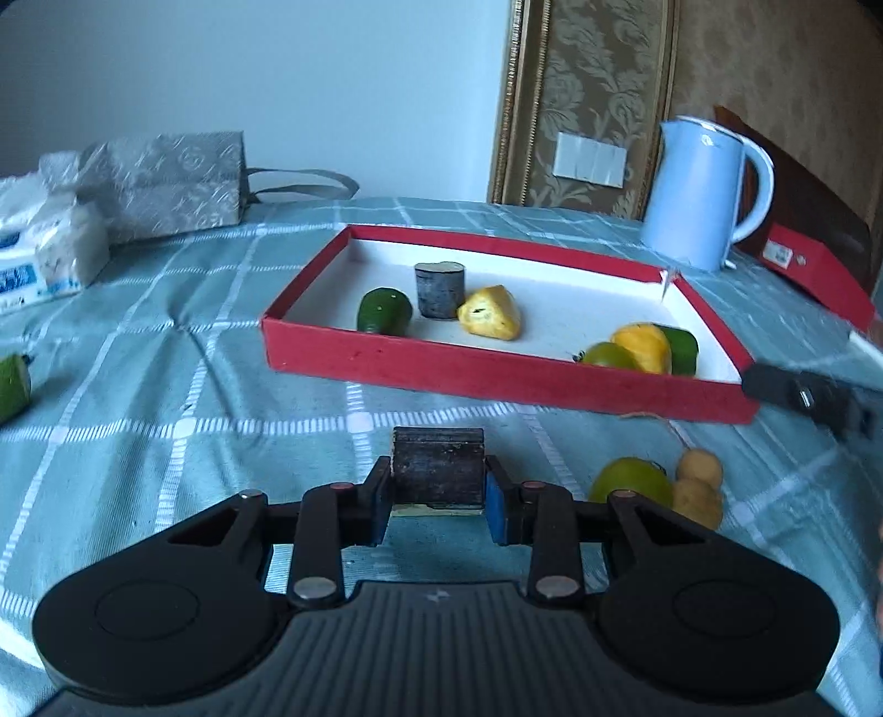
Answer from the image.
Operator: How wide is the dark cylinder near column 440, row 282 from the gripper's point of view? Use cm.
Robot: about 3.2 centimetres
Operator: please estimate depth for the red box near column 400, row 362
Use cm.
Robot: about 21.0 centimetres
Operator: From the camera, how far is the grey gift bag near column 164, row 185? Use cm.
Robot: about 37.4 centimetres
